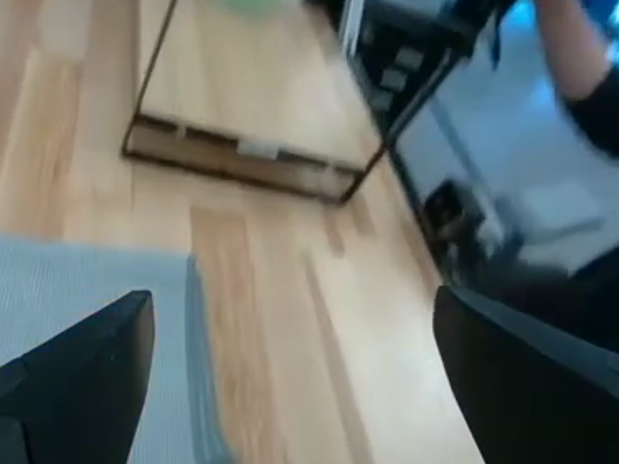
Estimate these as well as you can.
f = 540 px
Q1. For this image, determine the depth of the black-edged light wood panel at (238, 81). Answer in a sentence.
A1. The range from the camera to the black-edged light wood panel at (238, 81) is 455 mm.

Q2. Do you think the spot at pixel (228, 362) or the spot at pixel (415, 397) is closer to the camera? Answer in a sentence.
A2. Comparing the spot at pixel (228, 362) and the spot at pixel (415, 397), the smaller distance from the camera belongs to the spot at pixel (228, 362).

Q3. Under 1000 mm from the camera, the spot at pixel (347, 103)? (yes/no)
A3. yes

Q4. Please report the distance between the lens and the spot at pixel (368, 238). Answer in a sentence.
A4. The z-distance from the camera to the spot at pixel (368, 238) is 476 mm.

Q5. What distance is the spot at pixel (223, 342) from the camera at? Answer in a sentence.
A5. The spot at pixel (223, 342) is at a depth of 331 mm.

